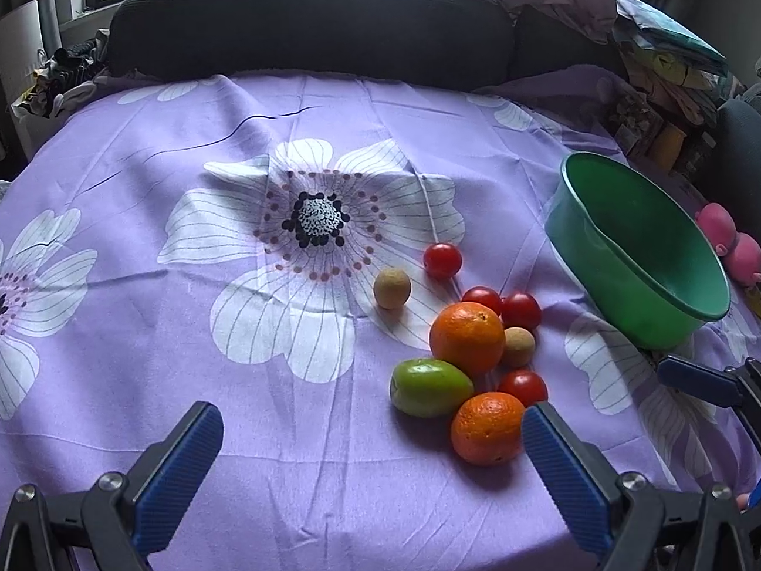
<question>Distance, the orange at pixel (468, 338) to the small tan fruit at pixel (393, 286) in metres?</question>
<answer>0.063 m</answer>
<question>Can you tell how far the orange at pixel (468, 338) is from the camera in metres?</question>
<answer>0.197 m</answer>
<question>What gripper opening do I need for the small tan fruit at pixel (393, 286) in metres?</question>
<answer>0.025 m</answer>
